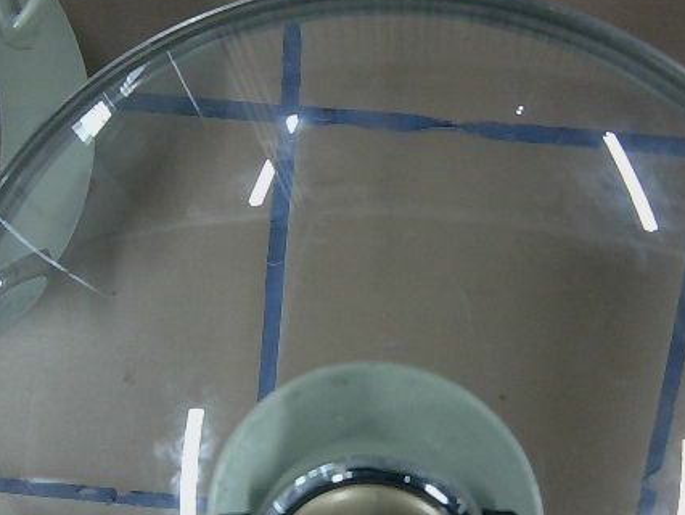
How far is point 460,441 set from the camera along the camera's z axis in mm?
156

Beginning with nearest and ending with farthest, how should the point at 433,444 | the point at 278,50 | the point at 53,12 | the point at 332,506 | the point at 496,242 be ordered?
1. the point at 332,506
2. the point at 433,444
3. the point at 53,12
4. the point at 278,50
5. the point at 496,242

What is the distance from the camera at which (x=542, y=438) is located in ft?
1.441

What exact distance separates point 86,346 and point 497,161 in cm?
24.5

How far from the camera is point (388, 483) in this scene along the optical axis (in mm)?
136

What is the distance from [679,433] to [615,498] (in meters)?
0.053

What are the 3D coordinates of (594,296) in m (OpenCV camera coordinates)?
(0.143, 0.022, 0.427)

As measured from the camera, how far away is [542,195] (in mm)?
416

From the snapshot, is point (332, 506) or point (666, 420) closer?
point (332, 506)

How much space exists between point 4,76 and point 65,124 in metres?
0.114

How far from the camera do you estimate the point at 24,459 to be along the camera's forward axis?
1.238 ft

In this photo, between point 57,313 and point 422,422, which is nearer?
point 422,422

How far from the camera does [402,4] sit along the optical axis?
190 mm

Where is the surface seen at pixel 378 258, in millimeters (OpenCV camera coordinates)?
(20, 1, 422)

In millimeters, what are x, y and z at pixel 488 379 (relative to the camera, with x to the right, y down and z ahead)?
(85, 71, 434)

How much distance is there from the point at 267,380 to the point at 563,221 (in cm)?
19.0

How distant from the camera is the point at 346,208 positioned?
41.7 centimetres

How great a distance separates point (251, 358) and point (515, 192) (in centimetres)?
17.6

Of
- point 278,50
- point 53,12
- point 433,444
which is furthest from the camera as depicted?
point 278,50

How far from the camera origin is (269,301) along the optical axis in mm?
426

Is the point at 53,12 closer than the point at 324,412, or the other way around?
the point at 324,412

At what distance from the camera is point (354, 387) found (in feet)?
0.519

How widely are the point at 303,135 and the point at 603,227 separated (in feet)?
0.573
